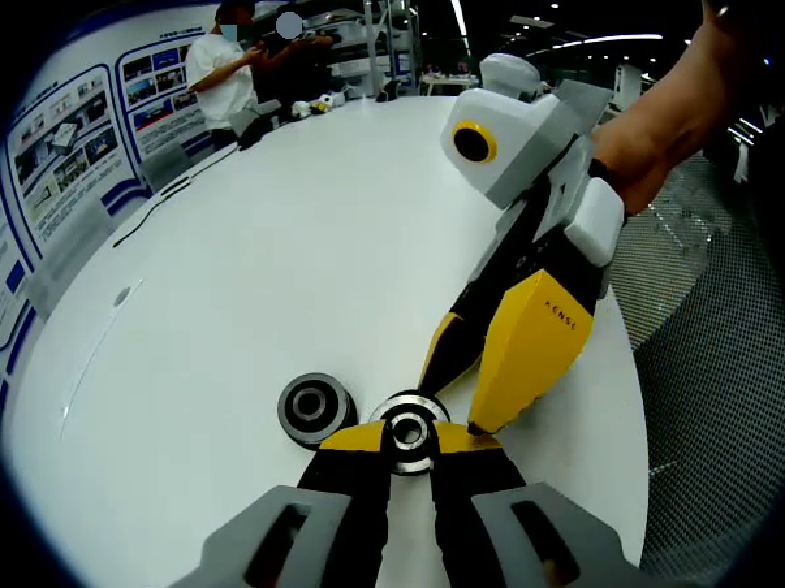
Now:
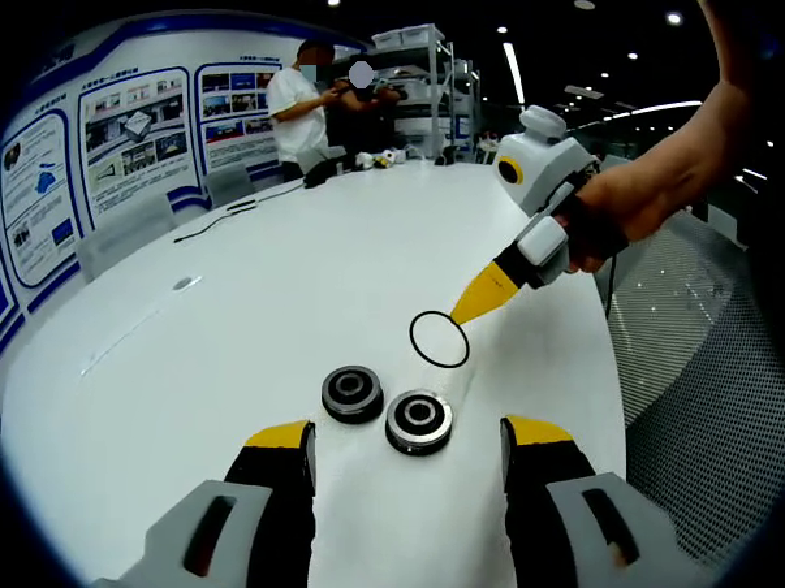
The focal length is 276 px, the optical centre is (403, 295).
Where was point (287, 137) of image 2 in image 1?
[211, 105]
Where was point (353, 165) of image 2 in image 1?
[289, 117]
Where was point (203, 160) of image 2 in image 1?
[136, 149]
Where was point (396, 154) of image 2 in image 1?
[334, 97]
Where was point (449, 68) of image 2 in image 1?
[385, 6]
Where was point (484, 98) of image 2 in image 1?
[424, 33]
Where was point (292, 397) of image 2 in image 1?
[255, 424]
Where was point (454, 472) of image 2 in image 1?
hidden
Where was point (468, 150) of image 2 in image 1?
[410, 85]
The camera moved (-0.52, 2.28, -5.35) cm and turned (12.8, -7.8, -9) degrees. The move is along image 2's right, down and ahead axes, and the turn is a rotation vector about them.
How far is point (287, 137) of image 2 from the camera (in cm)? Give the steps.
Same point in image 1: (211, 105)
Lens distortion: too large to triangulate
Depth by eye: about 132.7 cm
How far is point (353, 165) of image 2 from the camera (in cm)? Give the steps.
Same point in image 1: (289, 117)
Lens distortion: too large to triangulate
Depth by eye: about 134.8 cm
